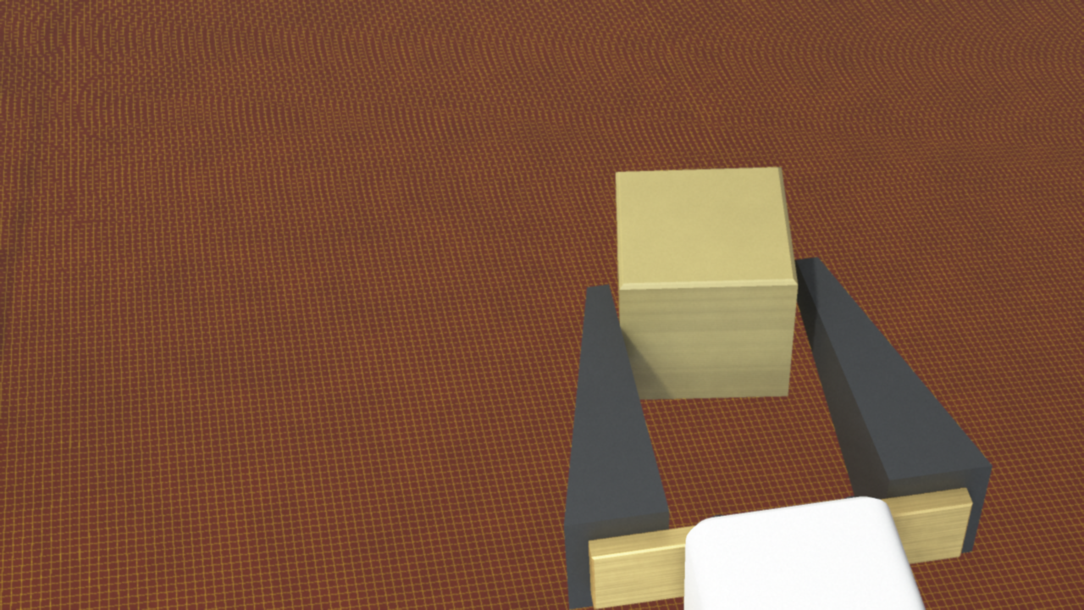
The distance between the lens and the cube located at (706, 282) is 456 mm.
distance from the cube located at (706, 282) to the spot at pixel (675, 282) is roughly 9 mm
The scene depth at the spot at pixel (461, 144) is 2157 mm.
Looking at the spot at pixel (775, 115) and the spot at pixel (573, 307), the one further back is the spot at pixel (775, 115).
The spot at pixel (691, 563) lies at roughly 398 mm from the camera.
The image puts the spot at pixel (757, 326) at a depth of 467 mm.
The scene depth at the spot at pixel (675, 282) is 456 mm.
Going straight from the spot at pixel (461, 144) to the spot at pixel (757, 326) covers 1713 mm.
